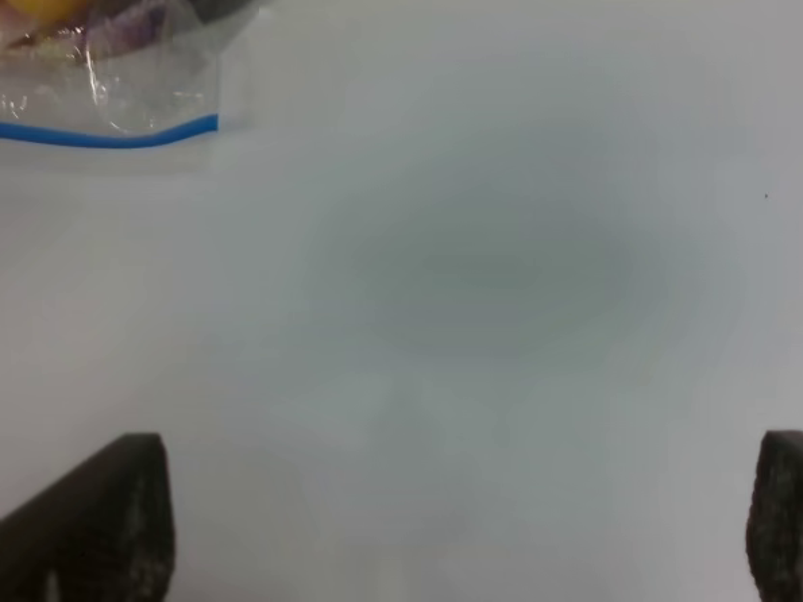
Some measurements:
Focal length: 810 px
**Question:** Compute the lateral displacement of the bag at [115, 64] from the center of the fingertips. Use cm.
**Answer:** Left 18.8 centimeters

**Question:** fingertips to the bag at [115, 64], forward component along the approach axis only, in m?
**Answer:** Roughly 0.397 meters

